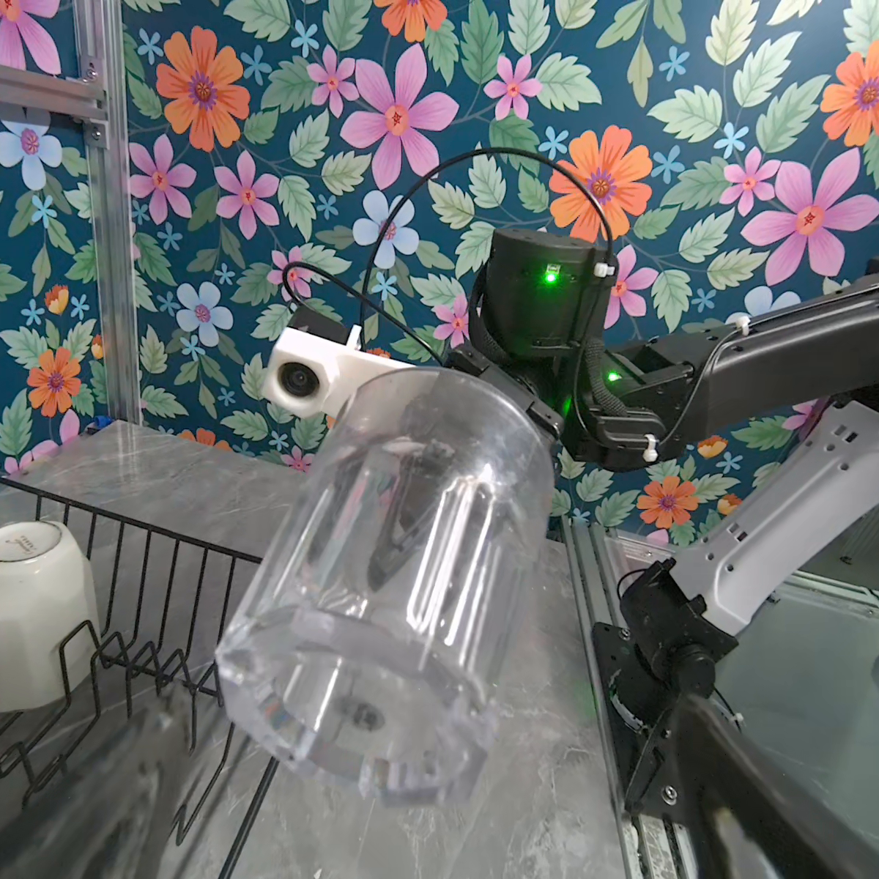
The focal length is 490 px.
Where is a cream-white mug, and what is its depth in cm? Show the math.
Pixel: (26, 596)
Edge pixels: (15, 523), (40, 706)
Span in pixels = √((40 − 15)² + (706 − 523)²) = 185 px
Physical span ≈ 12.6 cm
Distance from the camera = focal length × physical span / span in pixels = 490 × 12.6 / 185 = 33.4 cm
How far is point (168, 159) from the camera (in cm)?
64.3
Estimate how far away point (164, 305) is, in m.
0.728
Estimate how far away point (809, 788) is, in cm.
47.5
